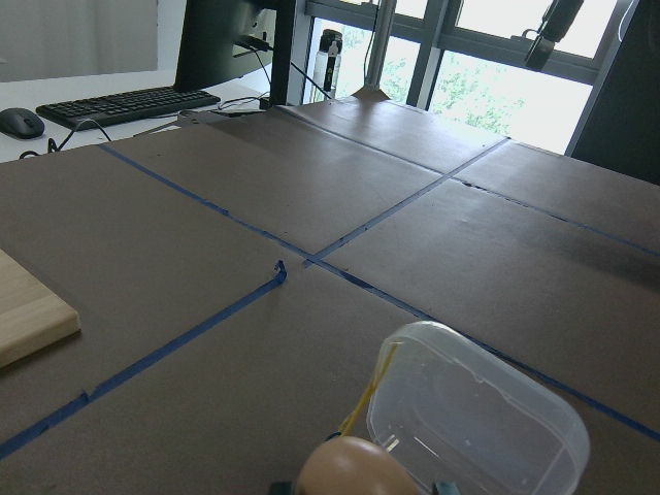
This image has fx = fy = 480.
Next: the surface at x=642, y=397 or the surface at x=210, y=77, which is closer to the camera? the surface at x=642, y=397
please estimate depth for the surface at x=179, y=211 0.573 meters
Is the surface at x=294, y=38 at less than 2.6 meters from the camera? yep
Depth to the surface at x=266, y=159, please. 0.762 meters
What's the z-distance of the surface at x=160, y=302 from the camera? 0.426 meters
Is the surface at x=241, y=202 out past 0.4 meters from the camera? yep
